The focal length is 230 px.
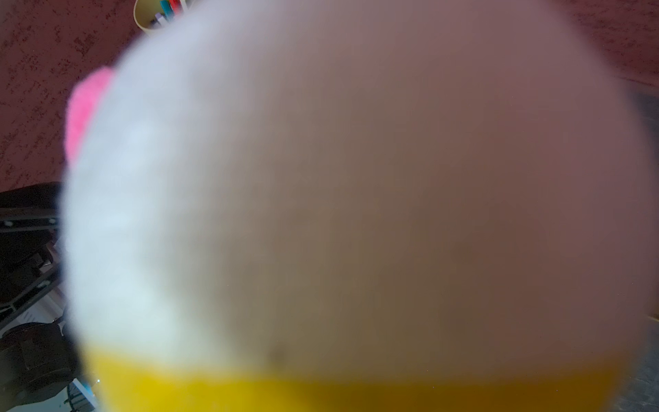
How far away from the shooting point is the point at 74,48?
44.8 cm

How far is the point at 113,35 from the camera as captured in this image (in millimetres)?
490

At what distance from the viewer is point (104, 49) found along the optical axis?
487 millimetres

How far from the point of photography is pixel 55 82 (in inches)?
17.51

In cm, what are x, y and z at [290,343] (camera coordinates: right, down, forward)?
(-0.7, 2.7, 4.6)

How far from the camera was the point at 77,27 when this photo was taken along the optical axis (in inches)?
17.34

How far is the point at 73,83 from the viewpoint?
466 millimetres

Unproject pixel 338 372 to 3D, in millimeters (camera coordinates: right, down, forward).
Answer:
(3, 31, 44)

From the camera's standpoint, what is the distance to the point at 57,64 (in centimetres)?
43.8

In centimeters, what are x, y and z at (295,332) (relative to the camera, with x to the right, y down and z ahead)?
(-0.6, 2.5, 4.6)

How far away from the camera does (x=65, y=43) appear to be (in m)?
0.436

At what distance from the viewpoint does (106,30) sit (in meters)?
0.478
